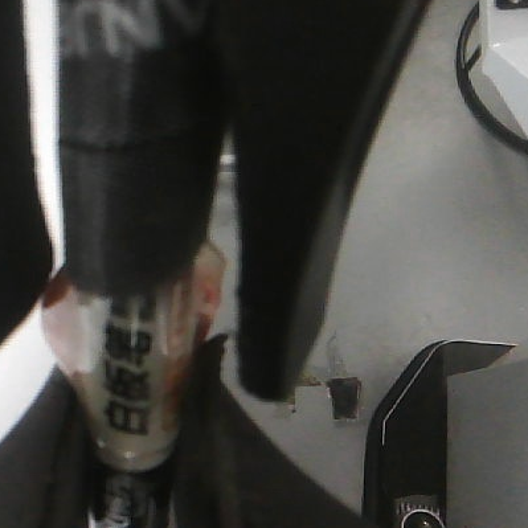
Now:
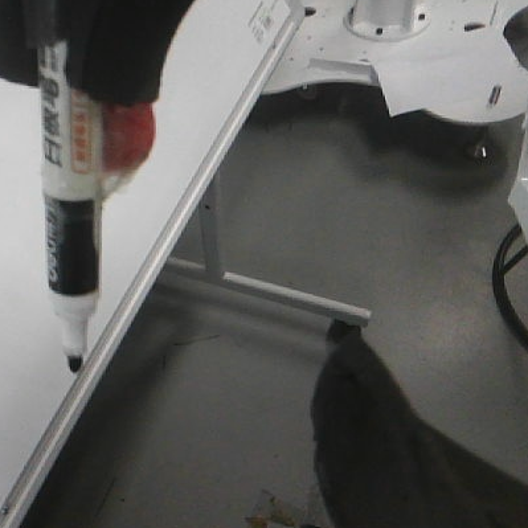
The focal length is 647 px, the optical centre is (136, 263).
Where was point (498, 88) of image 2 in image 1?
out of view
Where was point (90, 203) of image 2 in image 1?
moved
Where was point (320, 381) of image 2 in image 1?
on the gripper
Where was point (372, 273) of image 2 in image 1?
hidden
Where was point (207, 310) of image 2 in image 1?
hidden
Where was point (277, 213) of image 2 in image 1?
hidden
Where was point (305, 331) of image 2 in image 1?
hidden
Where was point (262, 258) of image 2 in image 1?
hidden
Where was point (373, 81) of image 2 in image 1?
out of view
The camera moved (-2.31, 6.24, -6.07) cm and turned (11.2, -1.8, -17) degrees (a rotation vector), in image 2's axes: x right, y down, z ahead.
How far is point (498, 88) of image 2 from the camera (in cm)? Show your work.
Same point in image 1: out of view, so can't triangulate
Depth by eye ≈ 152.5 cm
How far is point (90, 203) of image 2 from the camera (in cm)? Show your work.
Same point in image 1: it moved, so can't triangulate
Depth by eye ≈ 15.1 cm
